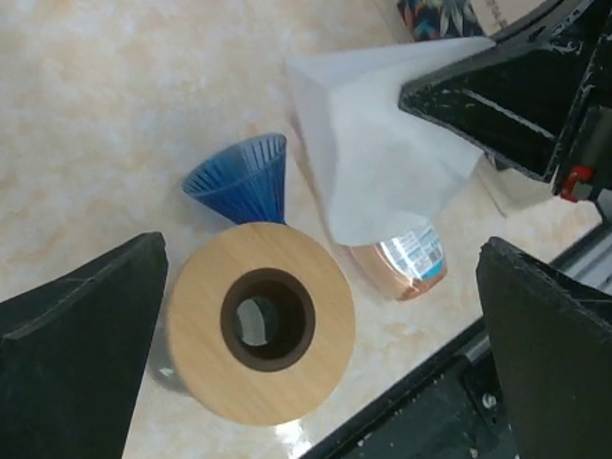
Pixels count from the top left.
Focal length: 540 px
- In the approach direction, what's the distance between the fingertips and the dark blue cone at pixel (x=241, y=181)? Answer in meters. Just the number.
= 0.188
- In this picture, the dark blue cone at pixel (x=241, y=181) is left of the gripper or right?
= left
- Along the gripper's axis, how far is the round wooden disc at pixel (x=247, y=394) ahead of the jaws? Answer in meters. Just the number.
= 0.023
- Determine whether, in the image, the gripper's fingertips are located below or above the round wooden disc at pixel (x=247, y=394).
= above
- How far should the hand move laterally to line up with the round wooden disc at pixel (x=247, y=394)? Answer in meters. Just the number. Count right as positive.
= -0.040
